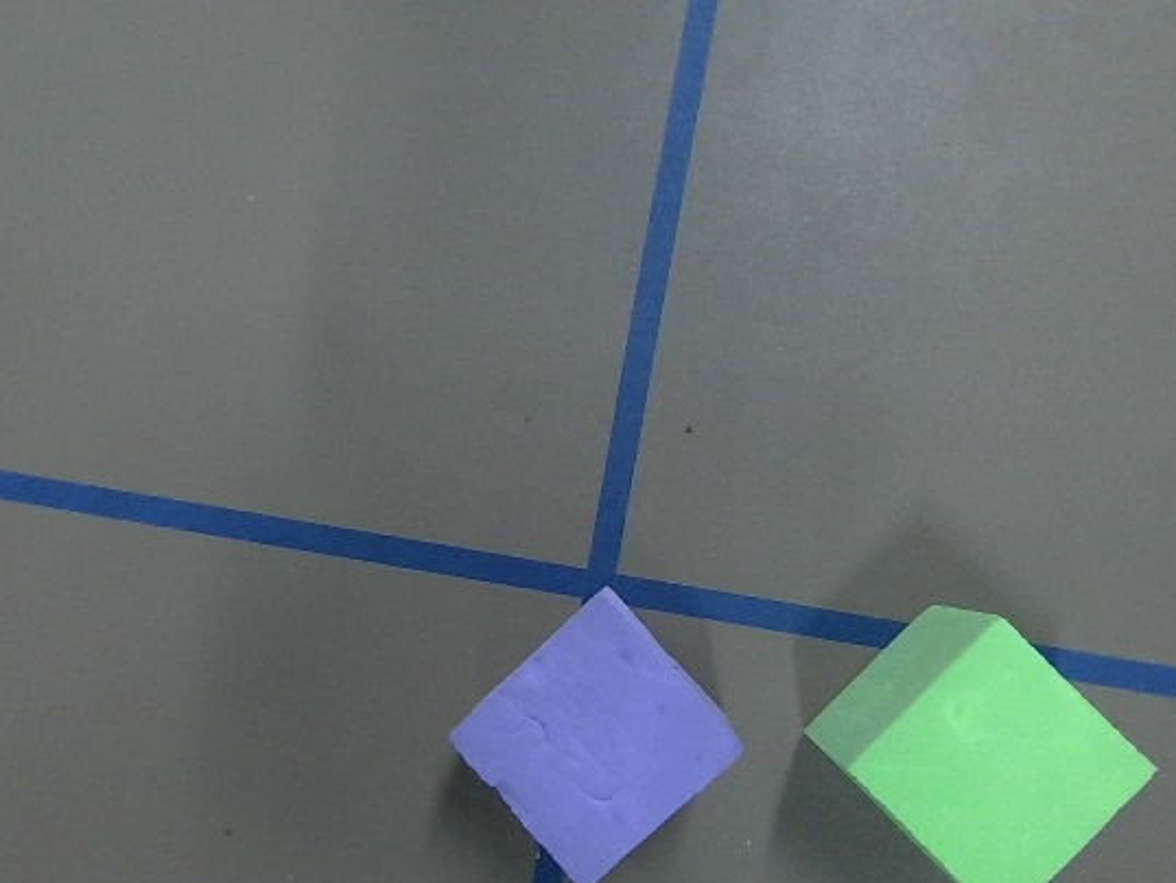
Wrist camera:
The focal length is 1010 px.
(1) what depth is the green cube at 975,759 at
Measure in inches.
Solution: roughly 10.8 inches
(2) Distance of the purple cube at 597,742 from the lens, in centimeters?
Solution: roughly 28.1 centimeters
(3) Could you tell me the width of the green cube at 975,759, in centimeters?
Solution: roughly 8.1 centimeters
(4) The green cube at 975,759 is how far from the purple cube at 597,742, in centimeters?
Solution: roughly 10.3 centimeters
